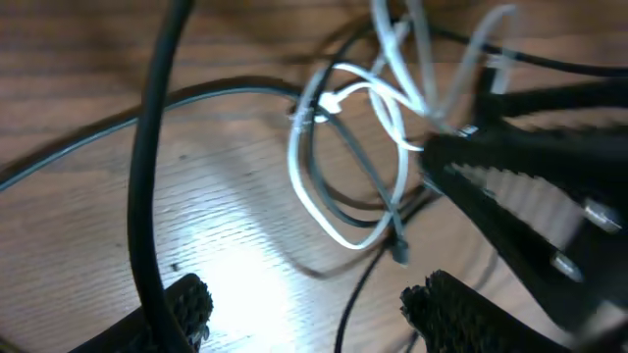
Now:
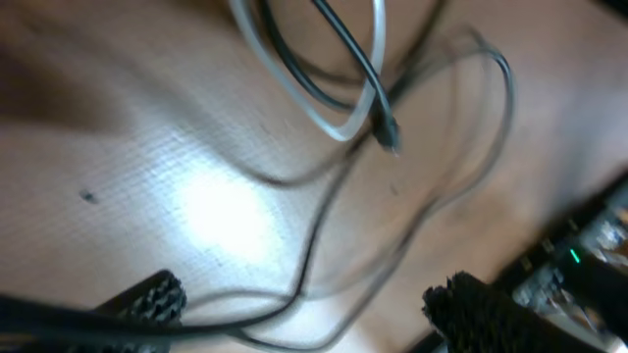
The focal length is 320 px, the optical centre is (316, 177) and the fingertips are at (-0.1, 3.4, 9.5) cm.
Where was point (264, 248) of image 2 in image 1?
[292, 330]
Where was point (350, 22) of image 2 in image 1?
[381, 167]
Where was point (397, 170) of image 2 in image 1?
[405, 278]
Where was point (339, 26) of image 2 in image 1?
[369, 173]
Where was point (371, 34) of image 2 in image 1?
[394, 176]
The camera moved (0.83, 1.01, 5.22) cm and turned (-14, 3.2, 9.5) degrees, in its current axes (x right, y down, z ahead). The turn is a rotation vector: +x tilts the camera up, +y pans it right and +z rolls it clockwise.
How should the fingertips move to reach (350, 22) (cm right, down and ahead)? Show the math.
In image 1: (381, 167)
Lens distortion: small
With the camera's turn undone = (381, 167) rotated by (14, -3.2, -9.5) degrees = (356, 78)
Parallax in y = 78 - 22 = 56 px
Pixels from centre = 78 - 177 = -99 px
Depth = (focal length × move down - pixels from centre × move ahead) / parallax = (320 × 1.01 - (-99) × 5.22) / 56 = (323.2 - (-516.78)) / 56 = 839.98 / 56 = 15.0 cm
Right of the camera = (x - centre x) × depth / focal length = (350 - 316) × 15.0 / 320 = 1.6 cm
Down from the camera = (y - centre y) × depth / focal length = (22 - 177) × 15.0 / 320 = -7.3 cm
Offset = (right, down, depth) - fingertips = (1.6, -7.3, 15.0) - (-0.1, 3.4, 9.5) = (1.7, -10.7, 5.5) cm
Between the fingers? no
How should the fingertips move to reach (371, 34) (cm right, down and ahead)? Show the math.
In image 1: (394, 176)
Lens distortion: small
With the camera's turn undone = (394, 176) rotated by (14, -3.2, -9.5) degrees = (370, 85)
Parallax in y = 85 - 34 = 51 px
Pixels from centre = 85 - 177 = -92 px
Depth = (focal length × move down - pixels from centre × move ahead) / parallax = (320 × 1.01 - (-92) × 5.22) / 51 = (323.2 - (-480.24)) / 51 = 803.44 / 51 = 15.8 cm
Right of the camera = (x - centre x) × depth / focal length = (371 - 316) × 15.8 / 320 = 2.7 cm
Down from the camera = (y - centre y) × depth / focal length = (34 - 177) × 15.8 / 320 = -7.1 cm
Offset = (right, down, depth) - fingertips = (2.7, -7.1, 15.8) - (-0.1, 3.4, 9.5) = (2.8, -10.5, 6.3) cm
Between the fingers? no
